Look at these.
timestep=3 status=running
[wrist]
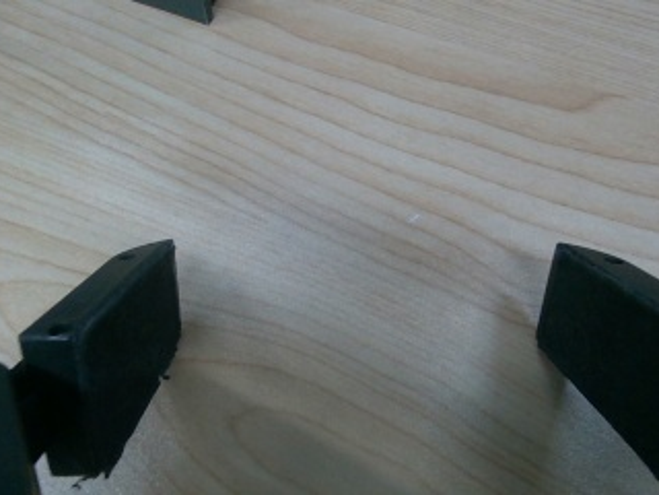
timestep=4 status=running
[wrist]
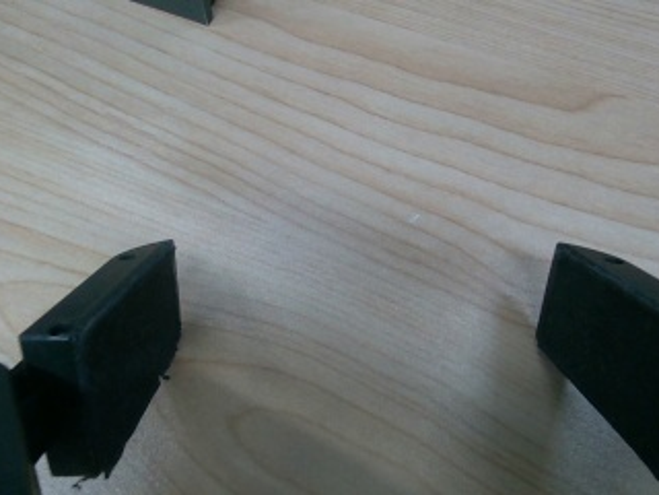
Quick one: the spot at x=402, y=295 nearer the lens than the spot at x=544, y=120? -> yes
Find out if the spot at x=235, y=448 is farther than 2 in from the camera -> yes
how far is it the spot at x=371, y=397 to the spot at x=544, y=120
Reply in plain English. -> That's roughly 3.7 in.
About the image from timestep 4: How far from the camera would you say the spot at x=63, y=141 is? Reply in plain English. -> 4.9 in from the camera.
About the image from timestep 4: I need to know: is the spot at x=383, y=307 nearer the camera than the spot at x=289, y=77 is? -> yes
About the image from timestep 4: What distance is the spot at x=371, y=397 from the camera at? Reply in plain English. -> 3.8 in or so.
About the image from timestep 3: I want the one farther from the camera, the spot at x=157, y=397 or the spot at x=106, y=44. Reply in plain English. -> It's the spot at x=106, y=44.
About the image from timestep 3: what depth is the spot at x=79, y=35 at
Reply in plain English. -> It's about 5.8 in away.
